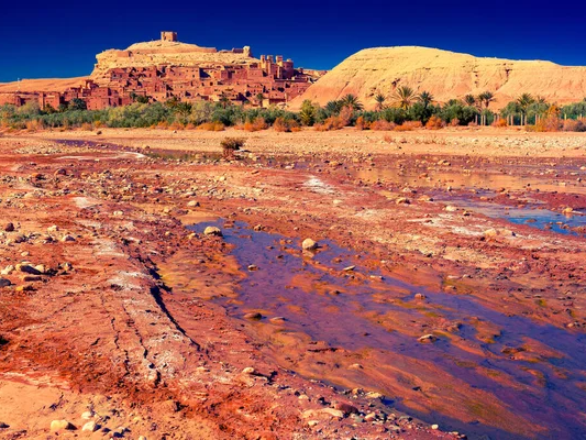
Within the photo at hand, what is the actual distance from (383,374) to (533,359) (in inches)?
51.9

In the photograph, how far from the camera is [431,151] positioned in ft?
81.7

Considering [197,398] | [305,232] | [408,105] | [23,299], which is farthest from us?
[408,105]

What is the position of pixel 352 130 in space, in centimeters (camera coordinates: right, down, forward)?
(364, -550, 3794)

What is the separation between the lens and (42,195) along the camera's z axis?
12682 mm

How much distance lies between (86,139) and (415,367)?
3654cm

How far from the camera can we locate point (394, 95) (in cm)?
7259

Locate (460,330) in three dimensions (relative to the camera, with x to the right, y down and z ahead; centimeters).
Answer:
(152, 101, 562)

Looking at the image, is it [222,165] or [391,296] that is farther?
[222,165]

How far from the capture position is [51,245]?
8.06m

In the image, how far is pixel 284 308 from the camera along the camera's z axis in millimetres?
6255

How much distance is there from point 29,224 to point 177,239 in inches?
90.8

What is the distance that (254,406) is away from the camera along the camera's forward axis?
3848 mm

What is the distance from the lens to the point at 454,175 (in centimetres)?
1734

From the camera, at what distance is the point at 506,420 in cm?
399

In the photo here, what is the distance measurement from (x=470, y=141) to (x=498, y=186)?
1403 cm

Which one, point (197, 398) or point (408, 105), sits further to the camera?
point (408, 105)

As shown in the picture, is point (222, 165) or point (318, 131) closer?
point (222, 165)

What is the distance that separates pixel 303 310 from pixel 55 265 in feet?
9.73

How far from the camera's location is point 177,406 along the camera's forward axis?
12.6 ft

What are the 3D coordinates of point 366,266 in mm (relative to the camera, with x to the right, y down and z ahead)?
(926, 588, 7774)

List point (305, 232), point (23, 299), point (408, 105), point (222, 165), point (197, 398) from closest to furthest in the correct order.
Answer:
point (197, 398) → point (23, 299) → point (305, 232) → point (222, 165) → point (408, 105)

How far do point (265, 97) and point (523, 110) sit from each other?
131 feet
